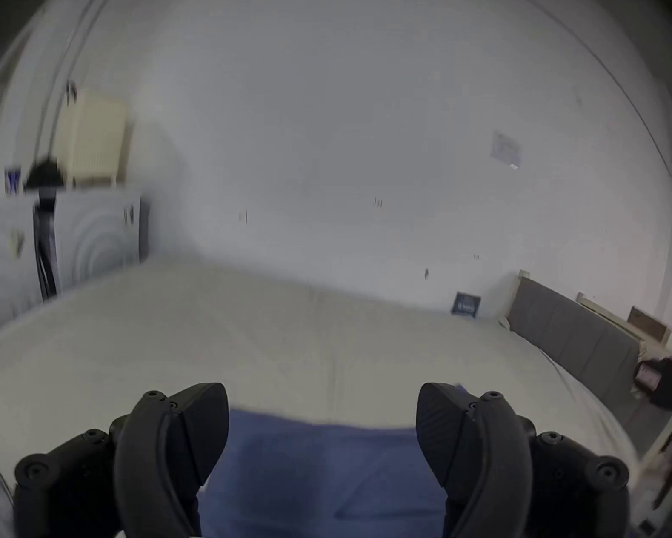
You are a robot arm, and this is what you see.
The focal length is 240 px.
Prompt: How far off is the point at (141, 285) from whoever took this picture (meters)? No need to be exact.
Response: approx. 0.71 m

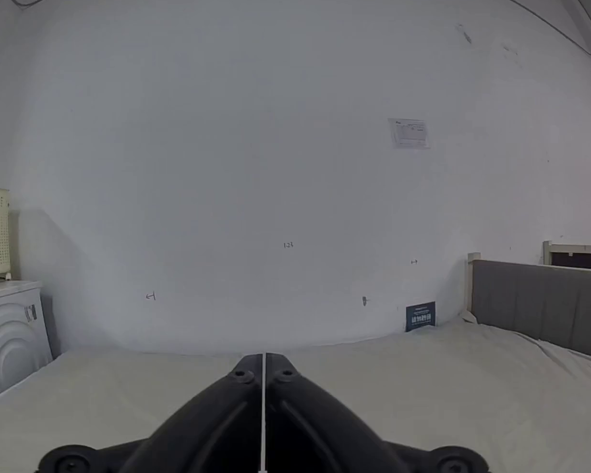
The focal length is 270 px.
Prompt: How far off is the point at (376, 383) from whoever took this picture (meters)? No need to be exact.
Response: approx. 0.78 m

